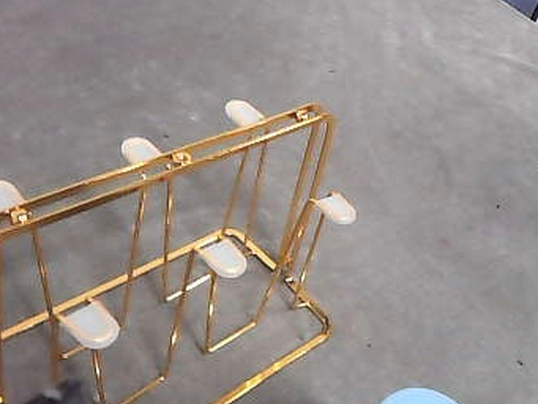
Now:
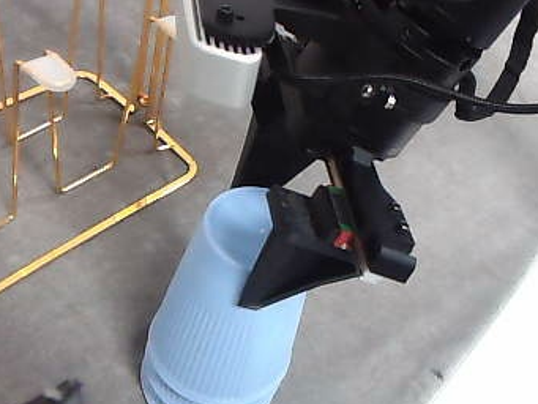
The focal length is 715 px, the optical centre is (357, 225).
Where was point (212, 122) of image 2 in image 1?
[346, 278]
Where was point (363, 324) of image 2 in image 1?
out of view
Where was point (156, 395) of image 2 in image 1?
out of view
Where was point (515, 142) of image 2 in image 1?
out of view
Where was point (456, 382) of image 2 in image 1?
out of view
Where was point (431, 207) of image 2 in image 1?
out of view
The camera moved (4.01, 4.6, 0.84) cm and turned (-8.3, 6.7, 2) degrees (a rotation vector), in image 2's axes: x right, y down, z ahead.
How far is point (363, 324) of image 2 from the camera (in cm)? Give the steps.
Same point in image 1: out of view, so can't triangulate
Depth: about 53.0 cm
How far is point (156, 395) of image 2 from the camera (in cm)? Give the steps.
Same point in image 1: out of view, so can't triangulate
Depth: about 42.4 cm
